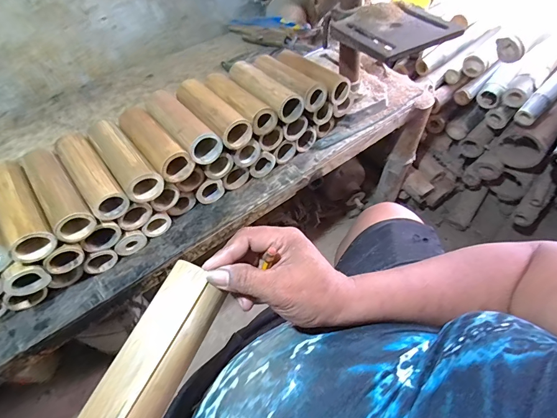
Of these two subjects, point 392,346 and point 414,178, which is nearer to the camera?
point 392,346

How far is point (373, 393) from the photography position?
0.26m

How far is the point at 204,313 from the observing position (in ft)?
0.96

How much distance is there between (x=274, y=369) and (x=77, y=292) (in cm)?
43.3

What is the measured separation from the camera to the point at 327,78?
25.75 inches

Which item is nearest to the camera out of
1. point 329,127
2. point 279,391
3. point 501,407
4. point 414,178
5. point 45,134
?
point 501,407

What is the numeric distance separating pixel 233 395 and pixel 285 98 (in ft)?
1.55

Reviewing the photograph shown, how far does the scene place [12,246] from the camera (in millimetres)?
467

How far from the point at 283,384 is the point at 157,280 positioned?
405 millimetres

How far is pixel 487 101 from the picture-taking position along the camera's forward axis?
95.2cm

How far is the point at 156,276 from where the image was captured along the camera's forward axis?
0.62 metres

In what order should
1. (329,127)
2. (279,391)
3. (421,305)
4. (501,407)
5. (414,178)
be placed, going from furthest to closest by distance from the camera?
(414,178), (329,127), (421,305), (279,391), (501,407)

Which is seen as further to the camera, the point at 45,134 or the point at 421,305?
the point at 45,134

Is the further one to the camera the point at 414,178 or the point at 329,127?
the point at 414,178

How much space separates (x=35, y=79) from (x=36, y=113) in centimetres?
12.4

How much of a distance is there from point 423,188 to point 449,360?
93.2 cm

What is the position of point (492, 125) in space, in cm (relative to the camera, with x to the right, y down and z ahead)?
(61.7, -24.1, 97.0)

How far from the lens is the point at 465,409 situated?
0.21 m

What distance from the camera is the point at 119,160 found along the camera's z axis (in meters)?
0.56

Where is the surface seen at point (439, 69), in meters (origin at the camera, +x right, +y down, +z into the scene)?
(0.468, -0.402, 0.981)

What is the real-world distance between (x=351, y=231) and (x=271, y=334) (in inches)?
14.60

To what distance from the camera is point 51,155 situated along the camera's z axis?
0.59 m

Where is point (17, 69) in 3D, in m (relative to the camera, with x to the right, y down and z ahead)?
(-0.658, -0.351, 0.912)
